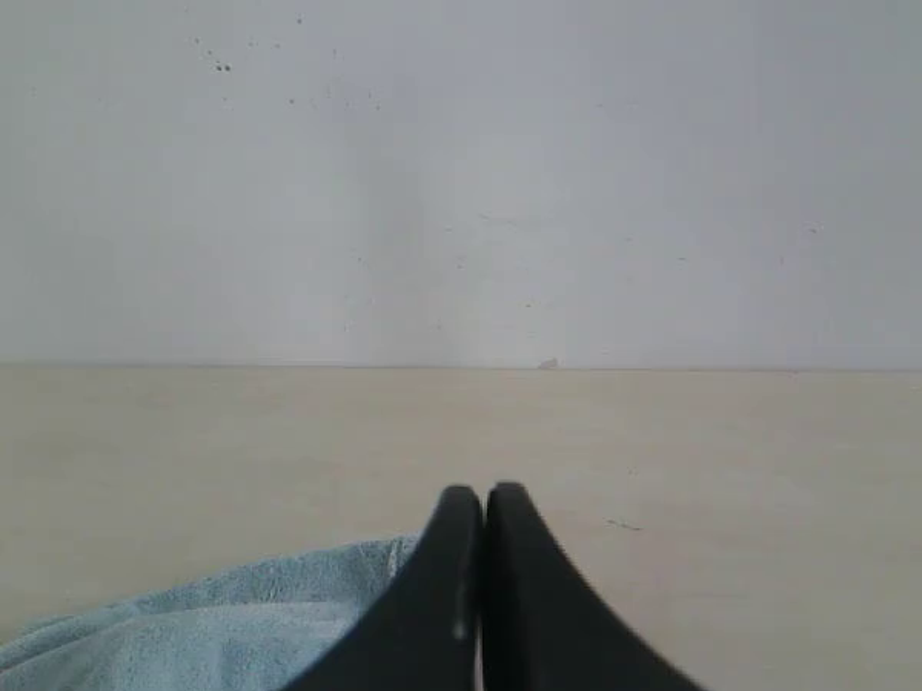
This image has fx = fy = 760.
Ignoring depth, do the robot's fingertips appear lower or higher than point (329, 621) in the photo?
The robot's fingertips are higher in the photo.
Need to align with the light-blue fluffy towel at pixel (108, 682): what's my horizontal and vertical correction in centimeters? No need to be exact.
About 19 cm left and 23 cm down.
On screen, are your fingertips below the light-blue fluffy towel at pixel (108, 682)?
No.
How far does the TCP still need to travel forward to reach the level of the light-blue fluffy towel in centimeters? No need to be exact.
That'd be 20 cm.
